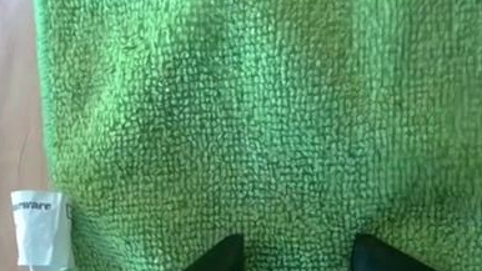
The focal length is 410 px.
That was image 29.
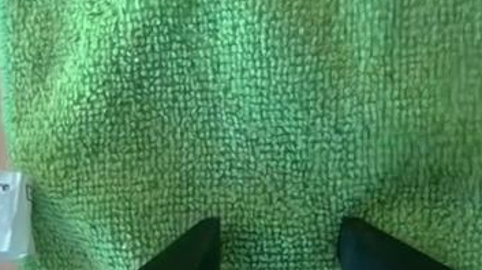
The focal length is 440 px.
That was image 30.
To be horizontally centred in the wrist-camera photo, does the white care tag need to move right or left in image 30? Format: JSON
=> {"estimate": "right"}
